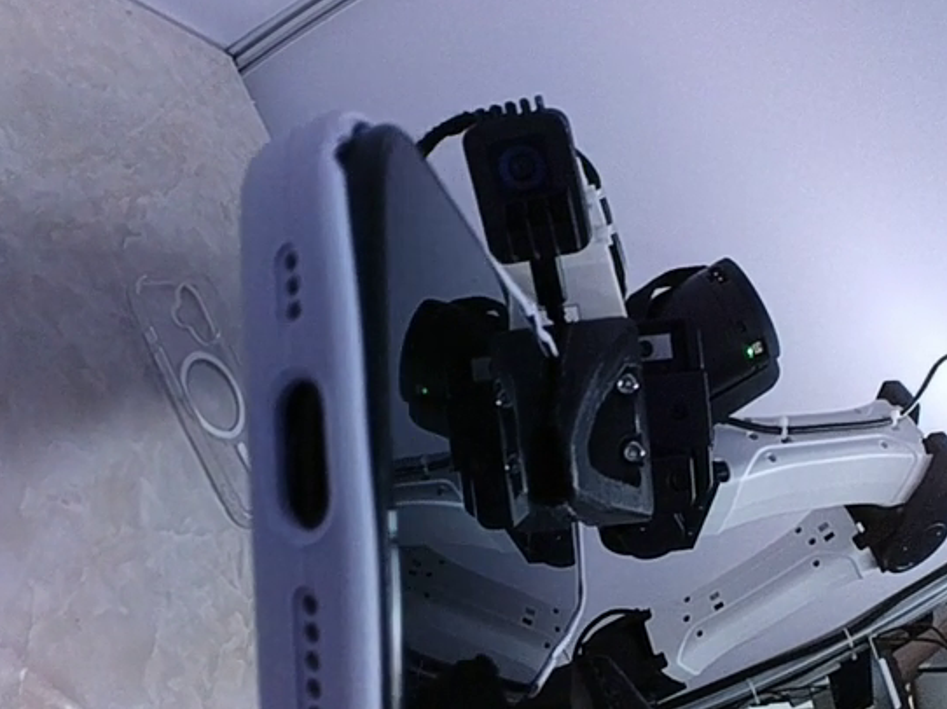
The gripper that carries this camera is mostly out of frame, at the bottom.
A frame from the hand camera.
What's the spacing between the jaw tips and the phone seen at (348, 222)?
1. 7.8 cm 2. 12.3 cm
1. 7.8 cm
